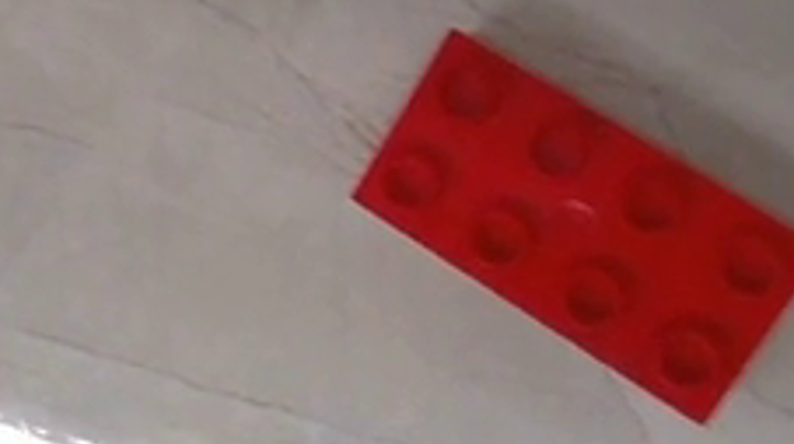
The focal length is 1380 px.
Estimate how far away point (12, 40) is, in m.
0.259
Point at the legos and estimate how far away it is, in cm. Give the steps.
Location: (585, 222)
Opposite edges: (399, 109), (767, 337)
Apparent size = sqrt((767 - 399)^2 + (337 - 109)^2) = 433 px
Physical size: about 6.3 cm
Distance = focal length * physical size / apparent size = 1380 * 6.3 / 433 = 20.1 cm
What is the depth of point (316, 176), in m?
0.240
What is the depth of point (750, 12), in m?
0.215
